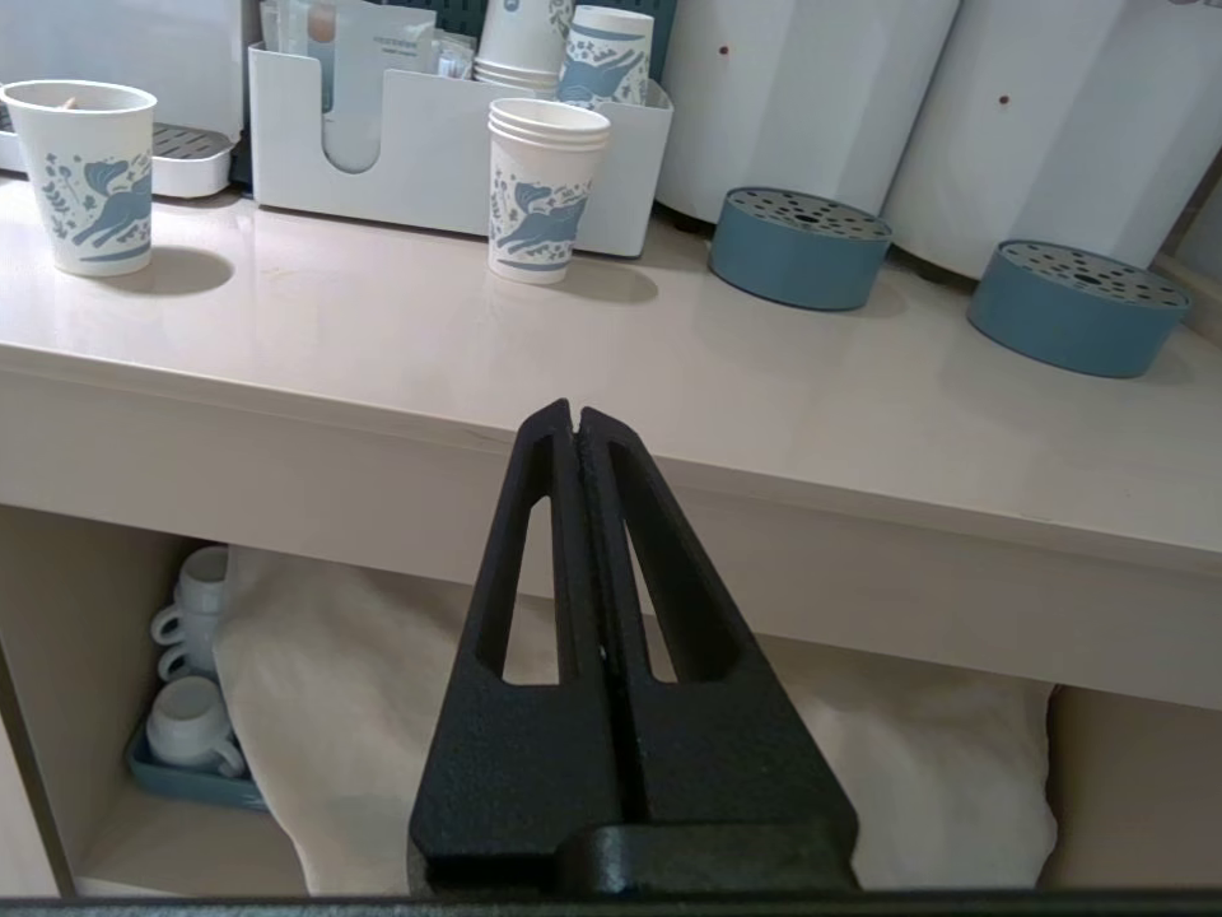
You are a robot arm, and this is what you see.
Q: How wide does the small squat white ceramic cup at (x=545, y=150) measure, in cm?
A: Around 5.9 cm across.
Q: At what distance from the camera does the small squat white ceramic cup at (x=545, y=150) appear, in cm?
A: 48.8 cm.
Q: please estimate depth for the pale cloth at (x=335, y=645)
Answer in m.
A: The camera is 0.687 m from the pale cloth at (x=335, y=645).
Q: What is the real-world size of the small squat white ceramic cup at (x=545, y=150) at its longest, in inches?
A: around 4.3 in
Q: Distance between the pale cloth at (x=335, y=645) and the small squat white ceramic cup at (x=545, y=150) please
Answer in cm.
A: Around 41.9 cm.
